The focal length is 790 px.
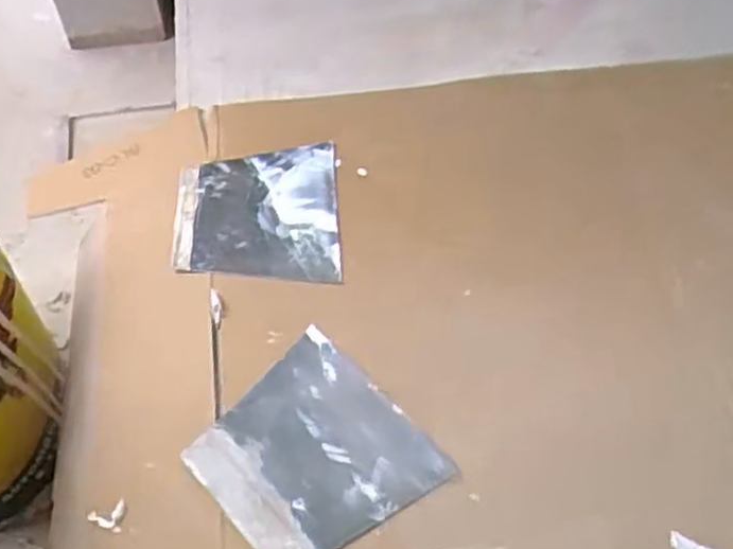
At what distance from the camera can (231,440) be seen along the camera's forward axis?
401 millimetres

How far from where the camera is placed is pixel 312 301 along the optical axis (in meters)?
0.452

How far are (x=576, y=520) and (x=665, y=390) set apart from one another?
3.68 inches

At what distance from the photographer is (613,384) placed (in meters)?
0.431

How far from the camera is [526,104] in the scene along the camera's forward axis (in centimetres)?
53.5

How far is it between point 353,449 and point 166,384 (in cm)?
11.4

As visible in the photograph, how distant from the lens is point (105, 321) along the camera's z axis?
0.472 m

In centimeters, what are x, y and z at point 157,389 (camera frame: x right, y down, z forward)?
(-11.6, 6.4, 43.5)

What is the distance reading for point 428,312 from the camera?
452 millimetres

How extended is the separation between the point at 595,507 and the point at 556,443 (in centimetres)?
3.6

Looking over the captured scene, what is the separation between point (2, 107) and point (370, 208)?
476 millimetres

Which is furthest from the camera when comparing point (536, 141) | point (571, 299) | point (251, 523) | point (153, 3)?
point (153, 3)

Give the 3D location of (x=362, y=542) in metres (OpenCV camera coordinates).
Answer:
(-0.002, 0.127, 0.376)

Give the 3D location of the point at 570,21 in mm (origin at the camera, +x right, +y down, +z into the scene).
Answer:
(157, -196, 611)

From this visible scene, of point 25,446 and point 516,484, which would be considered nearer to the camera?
point 516,484

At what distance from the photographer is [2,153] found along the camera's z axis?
0.720 meters

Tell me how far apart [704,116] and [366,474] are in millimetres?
362

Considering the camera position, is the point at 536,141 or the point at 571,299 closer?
the point at 571,299

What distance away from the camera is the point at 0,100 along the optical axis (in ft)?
2.550

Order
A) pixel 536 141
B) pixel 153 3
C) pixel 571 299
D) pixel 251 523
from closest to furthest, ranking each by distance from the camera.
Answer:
pixel 251 523, pixel 571 299, pixel 536 141, pixel 153 3

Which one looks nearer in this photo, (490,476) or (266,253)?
(490,476)

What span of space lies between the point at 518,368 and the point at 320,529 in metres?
0.139

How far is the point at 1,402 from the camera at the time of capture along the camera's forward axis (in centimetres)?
47.6
